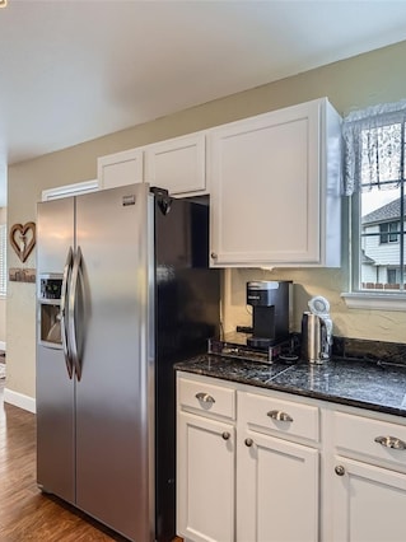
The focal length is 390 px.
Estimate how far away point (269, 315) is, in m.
1.919
